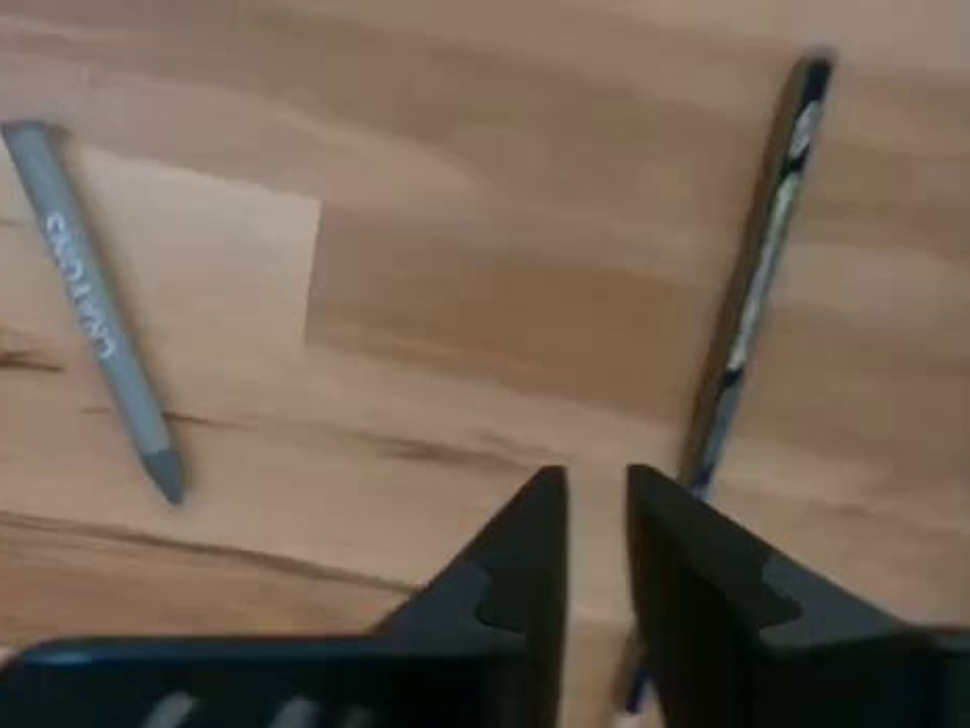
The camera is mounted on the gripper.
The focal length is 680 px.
Which side of the grey crayon do I put my fingers on to slide it farther from the gripper, right or left, in the camera view?
right
In the camera's view, which direction should the gripper travel to get farther from the grey crayon, right or left?
right
